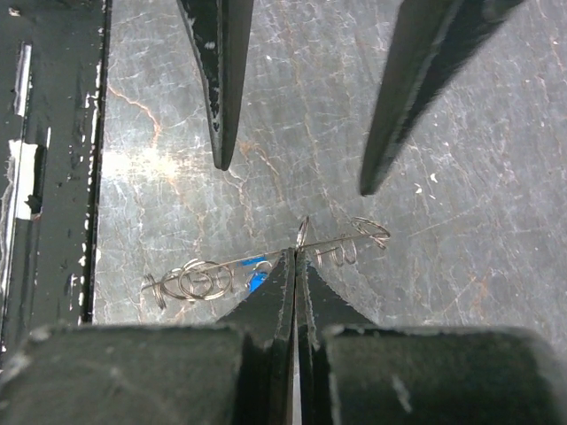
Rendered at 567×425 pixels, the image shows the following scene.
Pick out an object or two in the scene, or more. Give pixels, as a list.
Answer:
- keyring (193, 282)

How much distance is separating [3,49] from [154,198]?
0.640 ft

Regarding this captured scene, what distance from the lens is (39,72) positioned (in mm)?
370

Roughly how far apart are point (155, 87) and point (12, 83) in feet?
0.410

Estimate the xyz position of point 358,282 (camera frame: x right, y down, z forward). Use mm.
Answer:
(78, 73, 396)

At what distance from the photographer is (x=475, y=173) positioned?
44.1cm

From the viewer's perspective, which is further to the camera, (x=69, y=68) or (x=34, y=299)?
(x=69, y=68)

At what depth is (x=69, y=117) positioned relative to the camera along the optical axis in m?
0.371

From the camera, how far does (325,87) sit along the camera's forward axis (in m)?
0.423

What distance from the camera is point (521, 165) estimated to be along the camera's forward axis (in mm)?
455

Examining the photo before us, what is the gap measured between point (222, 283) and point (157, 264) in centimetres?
6.4

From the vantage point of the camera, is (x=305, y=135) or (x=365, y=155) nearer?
(x=365, y=155)

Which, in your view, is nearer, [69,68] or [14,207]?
[14,207]

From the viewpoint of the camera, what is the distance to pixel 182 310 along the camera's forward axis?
0.362m

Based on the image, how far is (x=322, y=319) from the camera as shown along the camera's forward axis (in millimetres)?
84

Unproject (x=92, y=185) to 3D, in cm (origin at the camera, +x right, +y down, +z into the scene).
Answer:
(-17.8, -2.5, 36.6)

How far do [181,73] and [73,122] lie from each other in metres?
0.114

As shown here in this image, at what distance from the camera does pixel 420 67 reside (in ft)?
0.354
